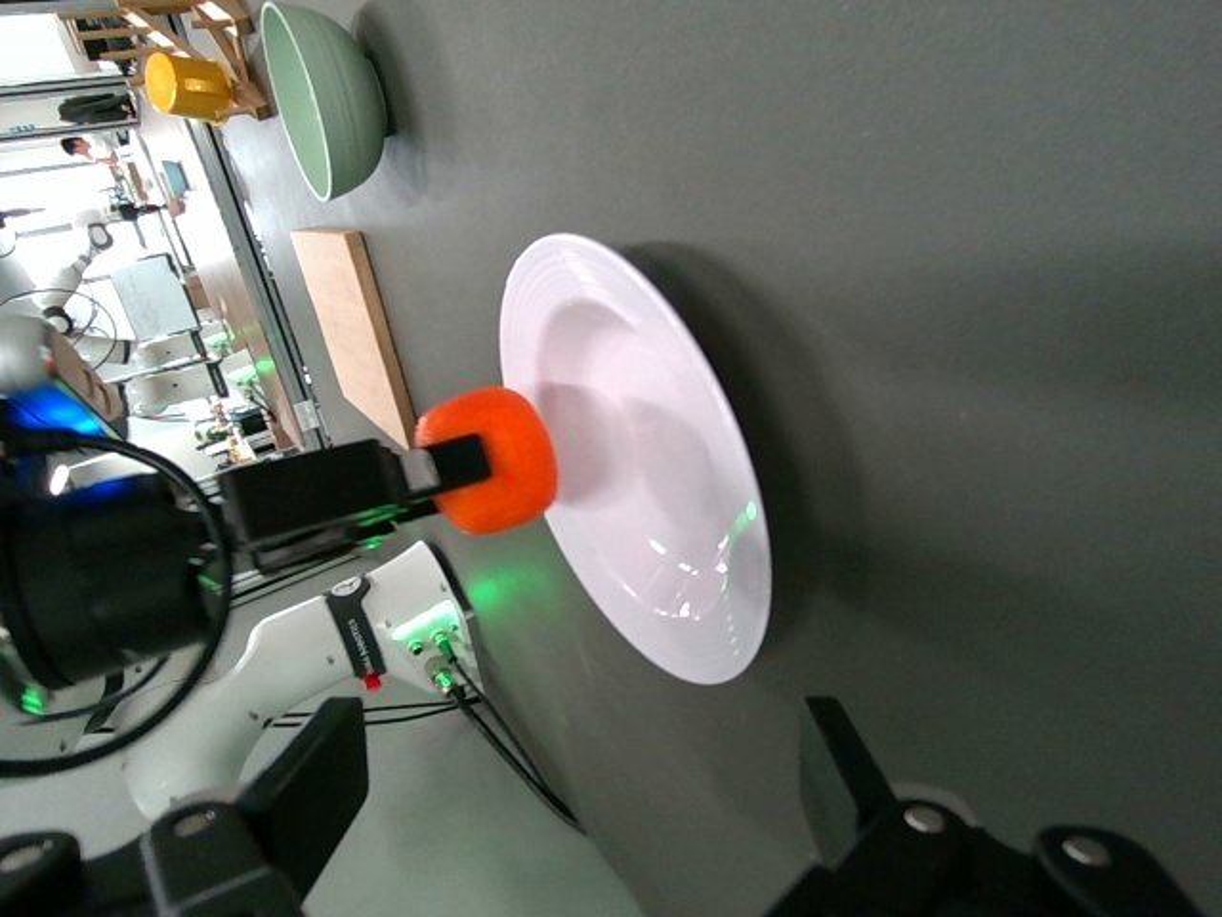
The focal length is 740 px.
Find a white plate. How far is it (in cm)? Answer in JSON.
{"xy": [655, 516], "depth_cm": 37.6}
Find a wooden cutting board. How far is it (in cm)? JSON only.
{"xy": [333, 256], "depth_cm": 79.8}
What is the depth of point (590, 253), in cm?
29.2
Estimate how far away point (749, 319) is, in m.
0.281
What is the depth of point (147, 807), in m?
0.730
